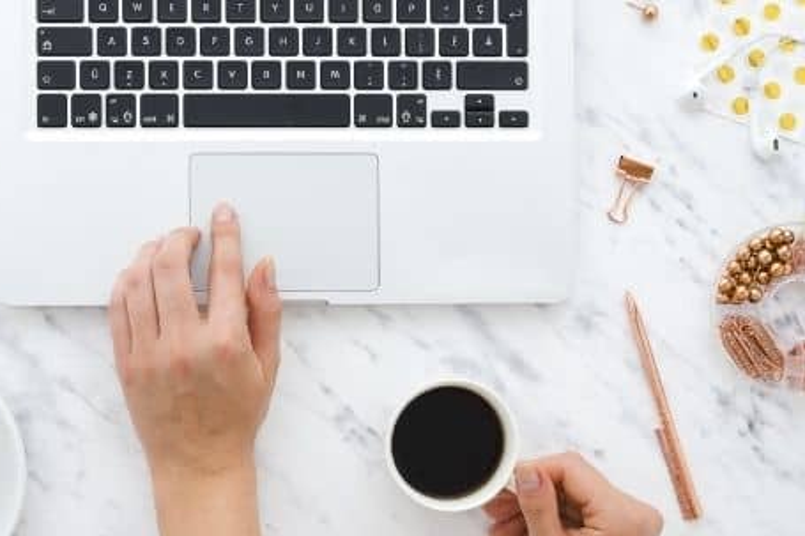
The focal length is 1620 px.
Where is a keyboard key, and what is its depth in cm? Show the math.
Position in the image: (266, 110)
Opposite edges: (184, 110), (349, 110)
Size in pixels = 349 - 184 = 165 px
Actual size ≈ 9.1 cm
Depth = focal length · actual size / size in pixels = 1620 · 9.1 / 165 = 89.3 cm
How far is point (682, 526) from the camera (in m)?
0.94
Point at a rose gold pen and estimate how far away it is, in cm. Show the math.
Position in the image: (666, 418)
Opposite edges: (628, 292), (694, 519)
Size in pixels = √((694 - 628)² + (519 - 292)²) = 236 px
Actual size ≈ 13.6 cm
Depth = focal length · actual size / size in pixels = 1620 · 13.6 / 236 = 93.4 cm
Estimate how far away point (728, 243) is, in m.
0.94
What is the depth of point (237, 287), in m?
0.89
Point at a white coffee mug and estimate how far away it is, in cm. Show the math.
Position in the image: (494, 478)
Opposite edges: (427, 506), (498, 397)
Size in pixels = √((498 - 427)² + (506 - 397)²) = 130 px
Actual size ≈ 7.2 cm
Depth = focal length · actual size / size in pixels = 1620 · 7.2 / 130 = 89.7 cm
